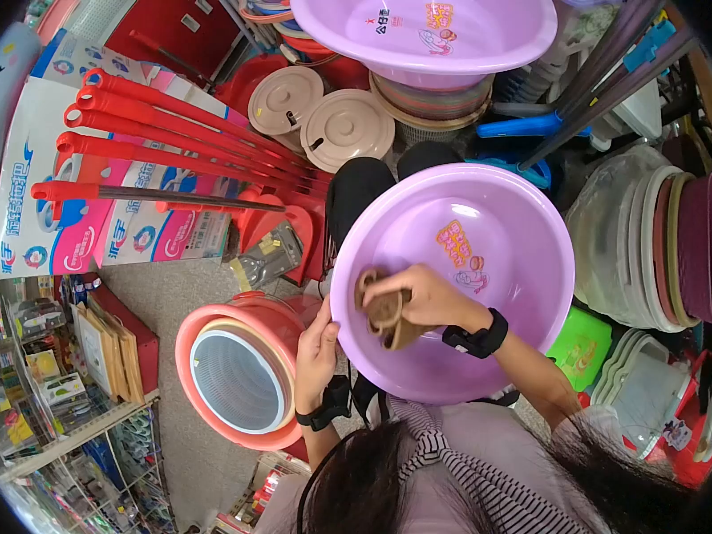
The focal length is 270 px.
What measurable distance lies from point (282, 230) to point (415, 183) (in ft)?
2.106

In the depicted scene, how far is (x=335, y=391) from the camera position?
14.25 inches

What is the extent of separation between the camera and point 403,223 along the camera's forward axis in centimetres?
39.3

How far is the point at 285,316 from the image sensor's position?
57.6 centimetres

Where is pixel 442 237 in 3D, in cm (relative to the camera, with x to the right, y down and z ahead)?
(13.1, -4.4, 39.5)

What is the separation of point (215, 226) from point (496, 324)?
33.82 inches

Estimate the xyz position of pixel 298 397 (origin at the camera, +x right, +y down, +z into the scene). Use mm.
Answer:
(-75, 171, 323)

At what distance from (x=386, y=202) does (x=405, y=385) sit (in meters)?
0.253

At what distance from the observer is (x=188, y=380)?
50.3cm

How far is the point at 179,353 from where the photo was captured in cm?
50.5

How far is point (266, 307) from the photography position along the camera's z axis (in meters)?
0.584

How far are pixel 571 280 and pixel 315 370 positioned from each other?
35.2 cm

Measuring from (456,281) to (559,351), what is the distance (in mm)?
411

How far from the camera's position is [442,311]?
30.6cm

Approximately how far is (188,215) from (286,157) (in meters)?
0.313

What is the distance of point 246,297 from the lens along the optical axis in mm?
595

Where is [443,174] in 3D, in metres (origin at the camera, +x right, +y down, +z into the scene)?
(0.093, -0.098, 0.268)

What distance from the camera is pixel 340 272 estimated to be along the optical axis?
31.0 cm
